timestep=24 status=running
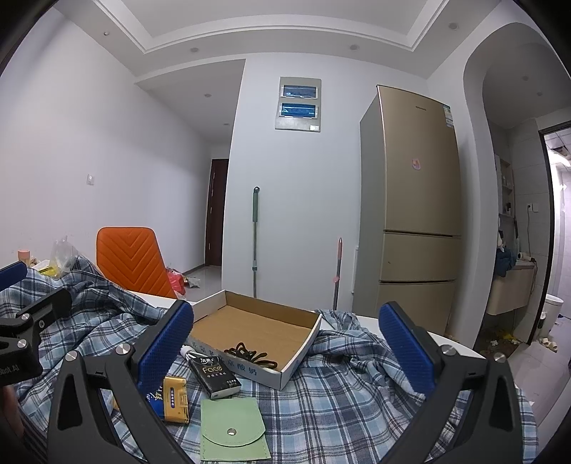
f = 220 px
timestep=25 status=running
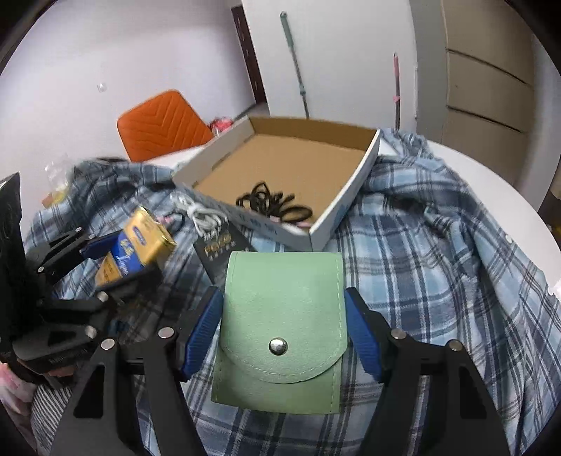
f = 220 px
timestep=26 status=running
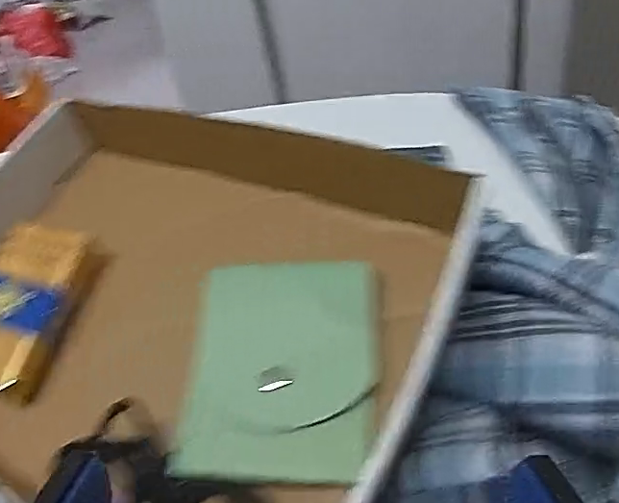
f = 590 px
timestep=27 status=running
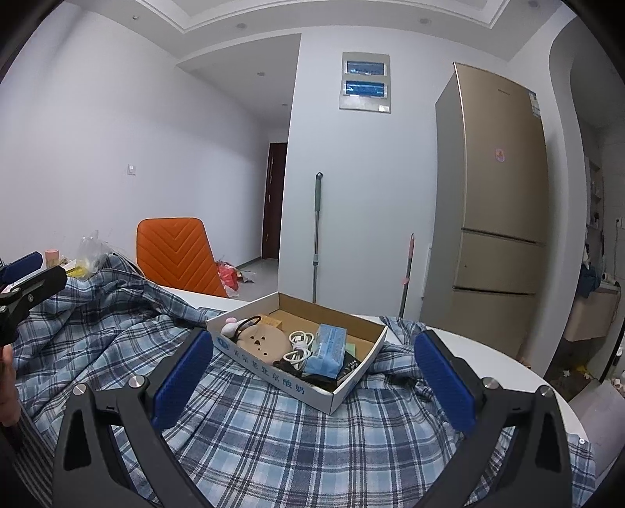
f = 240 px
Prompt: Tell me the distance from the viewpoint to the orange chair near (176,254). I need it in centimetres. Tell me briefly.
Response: I'd estimate 93.1 centimetres.

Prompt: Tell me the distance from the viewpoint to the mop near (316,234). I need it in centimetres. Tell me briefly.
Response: Its depth is about 146.8 centimetres.

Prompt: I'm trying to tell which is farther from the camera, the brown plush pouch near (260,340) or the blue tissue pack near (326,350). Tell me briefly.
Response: Farther: the brown plush pouch

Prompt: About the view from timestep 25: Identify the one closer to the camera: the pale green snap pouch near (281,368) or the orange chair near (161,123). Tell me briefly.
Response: It's the pale green snap pouch.

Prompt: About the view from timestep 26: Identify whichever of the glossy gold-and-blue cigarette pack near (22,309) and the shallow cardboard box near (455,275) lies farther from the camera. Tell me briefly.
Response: The more distant is the glossy gold-and-blue cigarette pack.

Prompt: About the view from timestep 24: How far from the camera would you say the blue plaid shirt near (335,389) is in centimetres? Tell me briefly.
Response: 25.3 centimetres, roughly.

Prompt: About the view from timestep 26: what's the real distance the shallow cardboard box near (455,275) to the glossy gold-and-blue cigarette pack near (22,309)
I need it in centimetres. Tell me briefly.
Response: They're about 18.9 centimetres apart.

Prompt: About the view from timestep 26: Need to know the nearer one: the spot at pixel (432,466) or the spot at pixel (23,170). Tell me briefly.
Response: The spot at pixel (432,466), it seems.

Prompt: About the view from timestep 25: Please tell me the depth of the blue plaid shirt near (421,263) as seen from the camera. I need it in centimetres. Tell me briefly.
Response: The camera is 16.0 centimetres from the blue plaid shirt near (421,263).

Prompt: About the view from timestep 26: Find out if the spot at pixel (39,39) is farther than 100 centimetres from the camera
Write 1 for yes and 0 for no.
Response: 1

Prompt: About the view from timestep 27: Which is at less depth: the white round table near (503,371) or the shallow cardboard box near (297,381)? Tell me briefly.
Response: That's the shallow cardboard box.

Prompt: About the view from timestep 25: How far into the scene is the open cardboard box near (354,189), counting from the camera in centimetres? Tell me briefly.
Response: About 20.4 centimetres from the camera.

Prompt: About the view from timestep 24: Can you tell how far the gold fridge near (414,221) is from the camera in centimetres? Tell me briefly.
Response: That's 95.8 centimetres.

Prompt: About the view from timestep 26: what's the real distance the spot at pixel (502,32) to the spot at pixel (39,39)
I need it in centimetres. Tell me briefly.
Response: It comes to 181.8 centimetres.

